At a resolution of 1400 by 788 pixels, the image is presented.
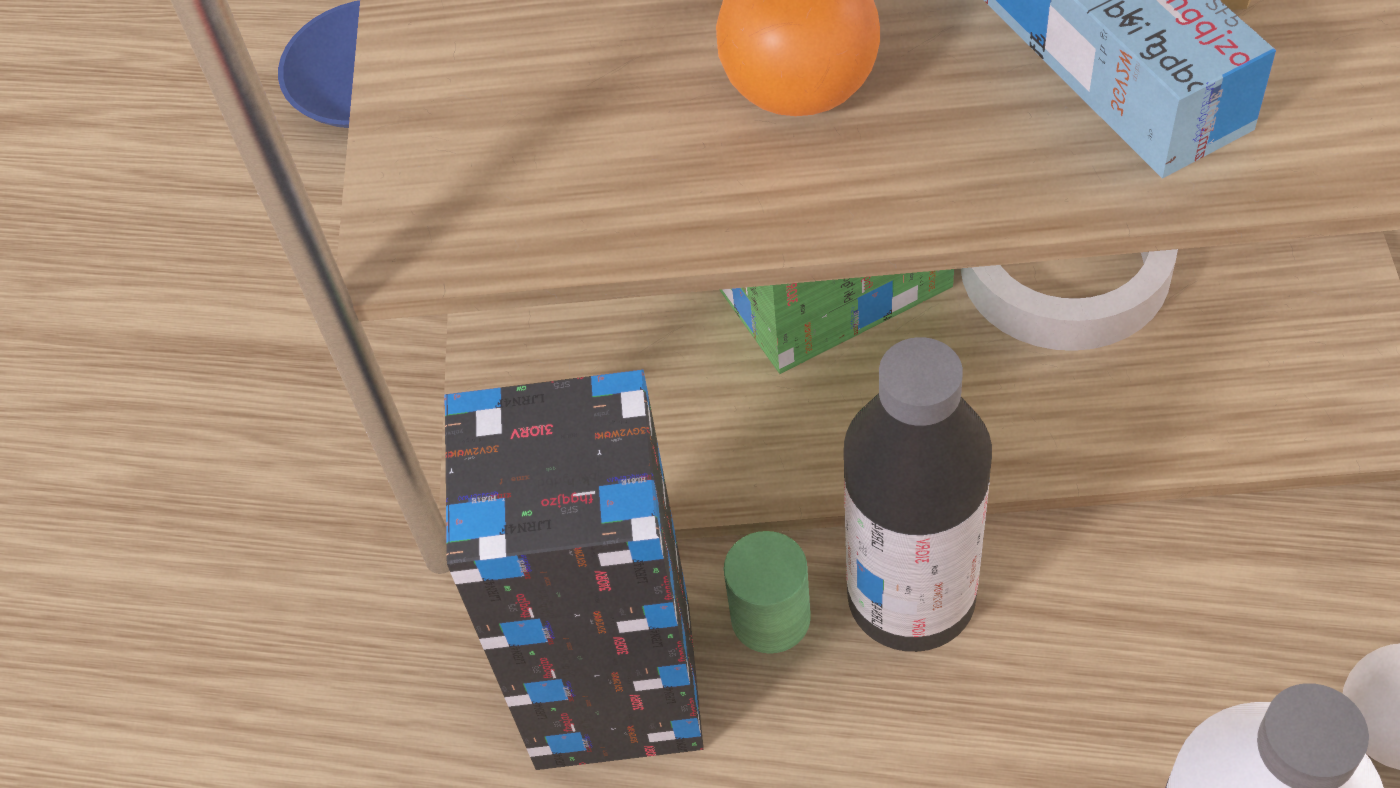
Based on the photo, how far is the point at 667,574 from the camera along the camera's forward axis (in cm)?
60.4

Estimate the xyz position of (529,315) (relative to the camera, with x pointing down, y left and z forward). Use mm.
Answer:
(-39, 85, 856)

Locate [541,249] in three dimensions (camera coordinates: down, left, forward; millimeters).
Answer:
(-54, 59, 640)

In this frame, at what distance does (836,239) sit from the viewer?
24.86 inches

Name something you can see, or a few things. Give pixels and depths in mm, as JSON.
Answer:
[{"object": "bottle", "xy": [915, 500], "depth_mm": 646}]

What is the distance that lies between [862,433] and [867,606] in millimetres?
111

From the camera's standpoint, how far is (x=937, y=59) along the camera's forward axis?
67.7 centimetres

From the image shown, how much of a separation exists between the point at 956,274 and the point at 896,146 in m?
0.20

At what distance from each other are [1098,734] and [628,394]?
264 millimetres

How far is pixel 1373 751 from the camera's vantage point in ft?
2.24

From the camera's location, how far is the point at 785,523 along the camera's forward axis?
782 millimetres

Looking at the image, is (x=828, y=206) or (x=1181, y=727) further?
(x=1181, y=727)

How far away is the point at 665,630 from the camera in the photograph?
24.99 inches

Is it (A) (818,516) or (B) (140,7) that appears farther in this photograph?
(B) (140,7)

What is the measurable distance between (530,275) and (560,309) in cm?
22.3

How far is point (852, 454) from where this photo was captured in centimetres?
65.8

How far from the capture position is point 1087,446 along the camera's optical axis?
0.79 meters

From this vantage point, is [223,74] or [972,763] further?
[972,763]
